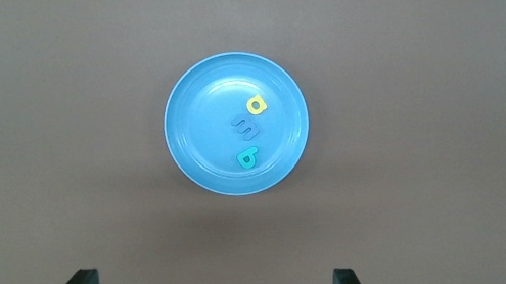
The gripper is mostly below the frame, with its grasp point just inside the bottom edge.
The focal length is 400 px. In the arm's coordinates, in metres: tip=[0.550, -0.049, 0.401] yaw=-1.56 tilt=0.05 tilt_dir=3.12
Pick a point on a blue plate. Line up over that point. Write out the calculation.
Blue plate: pixel (235, 115)
Going straight down, the gripper lands at: (235, 132)
Offset right in the picture: about 0.000 m
Offset up in the picture: about 0.023 m
Picture right, in the arm's axes = (cos(yaw), sin(yaw)) = (cos(-1.56), sin(-1.56)) = (0.011, -1.000)
Picture up, in the arm's axes = (-sin(yaw), cos(yaw)) = (1.000, 0.011)
Move = offset right * picture right + offset up * picture up = 0.000 * (0.011, -1.000) + 0.023 * (1.000, 0.011) = (0.023, 0.000) m
New position = tip + move = (0.550, -0.049) + (0.023, 0.000) = (0.573, -0.049) m
Length of the move = sqrt(0.023^2 + 0.000^2) = 0.023 m
Lined up already (within 0.02 m)? 0.023 >= 0.02, so no
